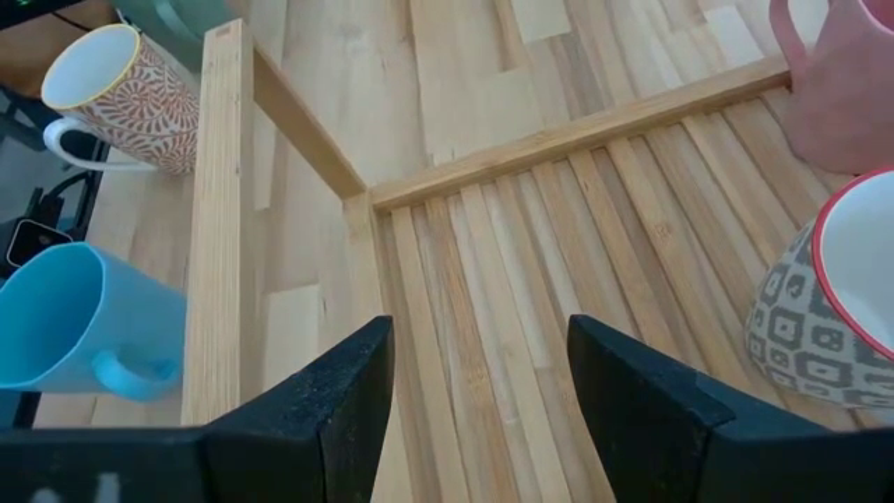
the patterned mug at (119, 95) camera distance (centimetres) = 33.0
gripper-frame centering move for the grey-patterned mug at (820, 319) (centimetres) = right: 12.8, then down: 2.4
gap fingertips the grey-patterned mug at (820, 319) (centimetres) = 14.0
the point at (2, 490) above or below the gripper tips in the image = below
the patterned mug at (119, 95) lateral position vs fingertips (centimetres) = left: 24.8
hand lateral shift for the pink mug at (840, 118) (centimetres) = right: 20.5
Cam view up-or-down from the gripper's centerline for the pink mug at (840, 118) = up
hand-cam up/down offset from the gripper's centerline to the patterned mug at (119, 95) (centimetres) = up: 4.9
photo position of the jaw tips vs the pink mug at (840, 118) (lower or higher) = lower
